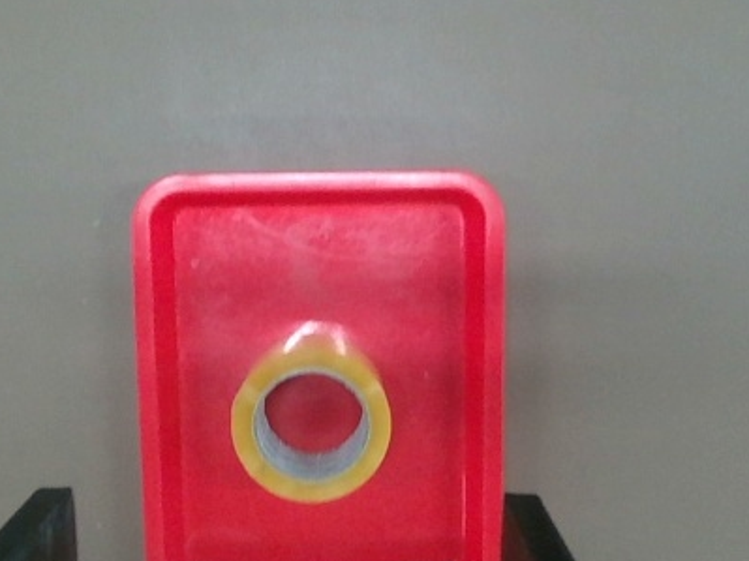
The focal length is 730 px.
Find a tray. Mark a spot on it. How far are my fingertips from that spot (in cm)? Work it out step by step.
Where the fingertips would meet: pixel (296, 511), depth ~ 16.4 cm
Tray: pixel (207, 282), depth ~ 54.7 cm
Forward = object depth - fingertip depth = 54.7 - 16.4 = 38.3 cm
Right of the fingertips ~ -9.2 cm
Down from the fingertips ~ -3.3 cm
Straight-line distance = sqrt(forward**2 + right**2 + down**2) = sqrt(38.3**2 + (-9.2)**2 + (-3.3)**2) = 39.5 cm
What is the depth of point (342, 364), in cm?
50.3
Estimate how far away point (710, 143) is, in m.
0.539
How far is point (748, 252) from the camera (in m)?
0.546
